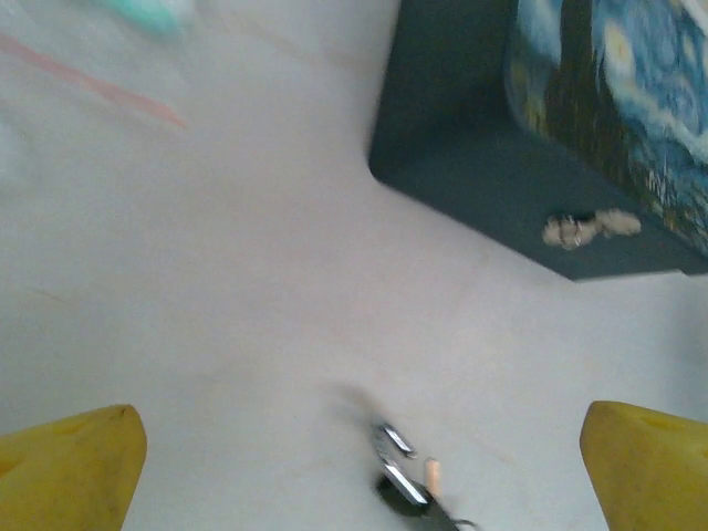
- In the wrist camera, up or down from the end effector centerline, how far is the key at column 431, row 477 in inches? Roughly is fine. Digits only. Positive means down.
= 4
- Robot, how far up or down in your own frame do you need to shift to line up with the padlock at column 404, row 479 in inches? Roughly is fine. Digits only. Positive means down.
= 3
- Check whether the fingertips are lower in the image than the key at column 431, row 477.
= no
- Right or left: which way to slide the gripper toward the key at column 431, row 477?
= right
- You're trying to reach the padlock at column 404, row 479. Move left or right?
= right
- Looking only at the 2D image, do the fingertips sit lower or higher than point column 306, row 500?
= higher
